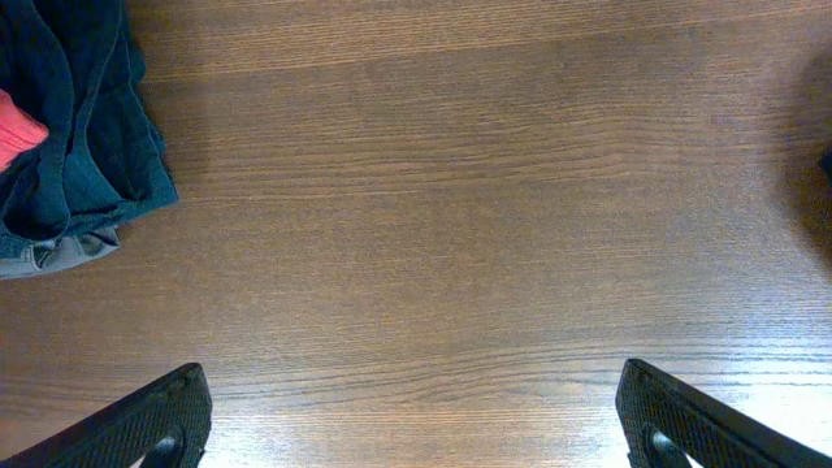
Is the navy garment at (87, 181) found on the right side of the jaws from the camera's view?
No.
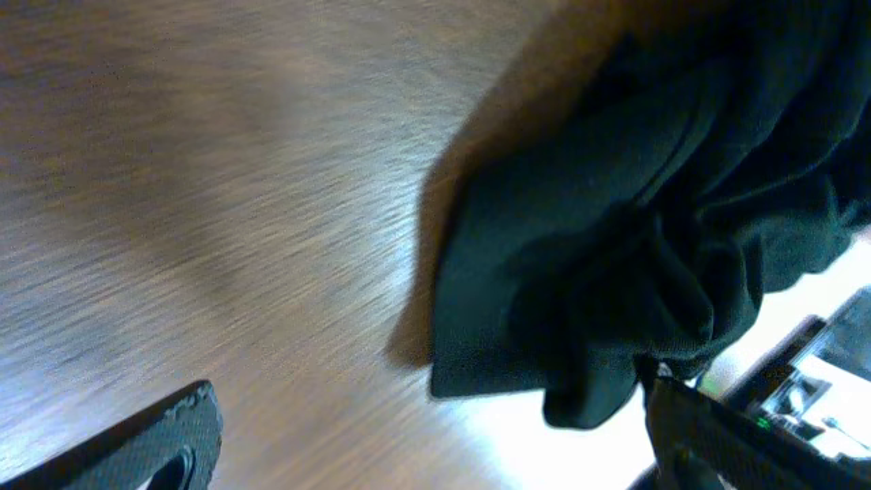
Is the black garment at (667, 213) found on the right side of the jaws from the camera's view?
Yes.
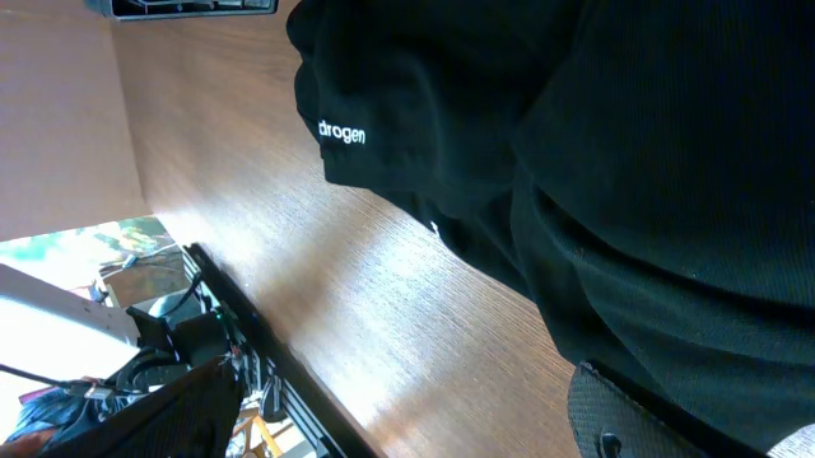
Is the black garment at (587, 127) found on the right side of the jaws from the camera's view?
Yes.
